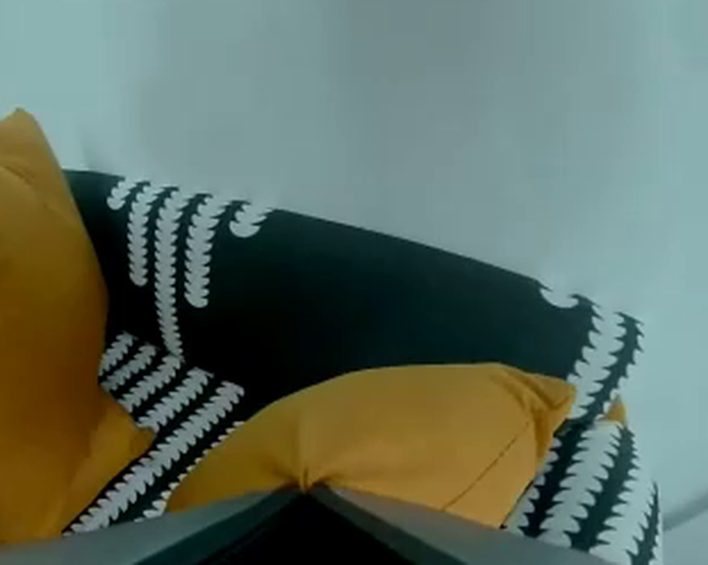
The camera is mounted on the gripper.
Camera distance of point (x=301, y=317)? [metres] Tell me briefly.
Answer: Looks like 0.459 m.
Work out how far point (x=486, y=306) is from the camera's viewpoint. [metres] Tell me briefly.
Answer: Approximately 0.397 m.
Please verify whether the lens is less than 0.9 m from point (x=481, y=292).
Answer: Yep
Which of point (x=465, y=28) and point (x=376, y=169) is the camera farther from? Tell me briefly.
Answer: Looks like point (x=376, y=169).
